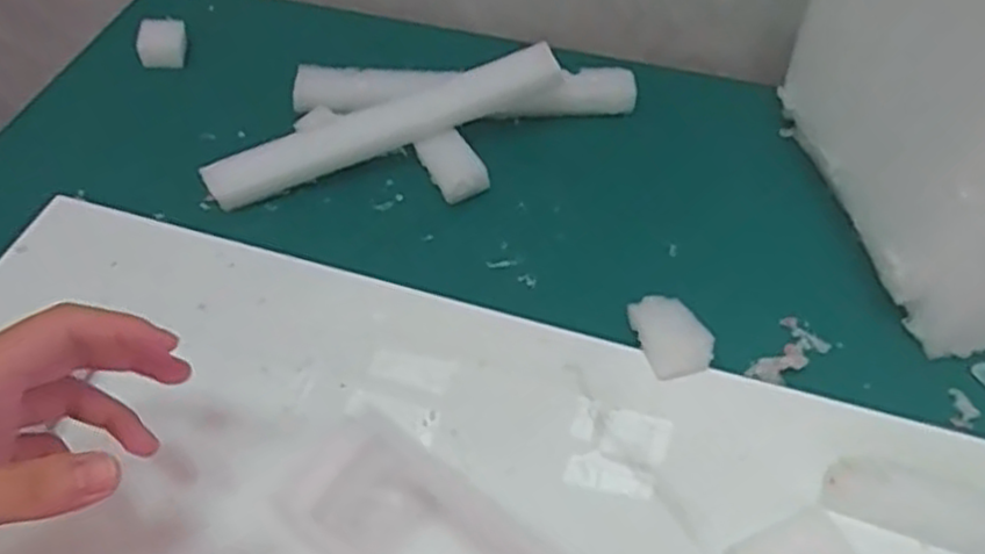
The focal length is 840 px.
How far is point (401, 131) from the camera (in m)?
0.55
